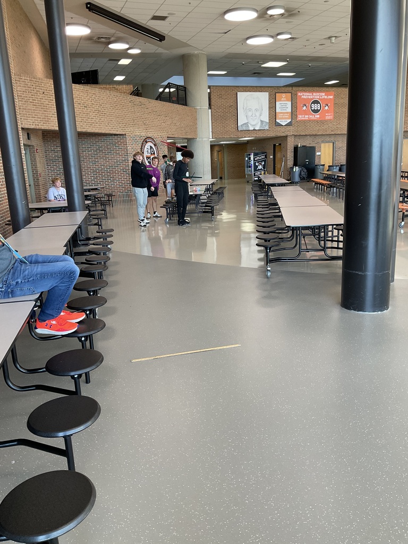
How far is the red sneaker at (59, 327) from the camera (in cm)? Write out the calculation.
Edges: (35, 326), (78, 326)
Actual span across the line of sight ≈ 29.2 cm
Span in the image = 78 - 35 = 43 px
Focal length ≈ 460 px
Depth = focal length × actual span / span in the image = 460 × 29.2 / 43 = 312.4 cm
